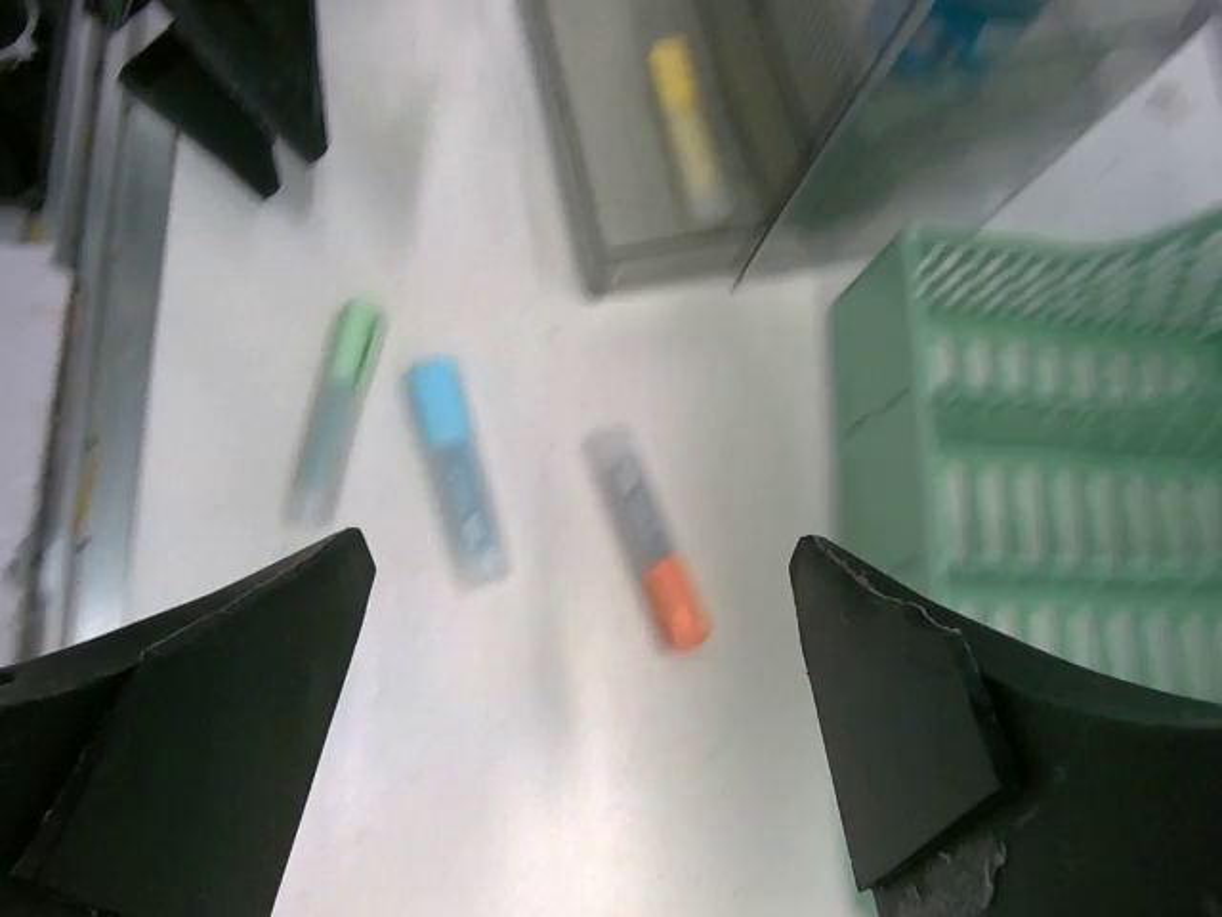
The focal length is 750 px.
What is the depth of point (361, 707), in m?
0.344
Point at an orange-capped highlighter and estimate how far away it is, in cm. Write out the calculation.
Pixel: (669, 587)
Endpoints: (601, 431), (692, 646)
Size in pixels = √((692 - 601)² + (646 - 431)²) = 233 px
Physical size ≈ 11.8 cm
Distance = focal length × physical size / size in pixels = 750 × 11.8 / 233 = 38.0 cm
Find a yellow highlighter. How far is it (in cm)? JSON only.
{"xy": [673, 67], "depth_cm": 44.8}
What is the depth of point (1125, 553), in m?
0.401
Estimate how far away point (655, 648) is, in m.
0.367
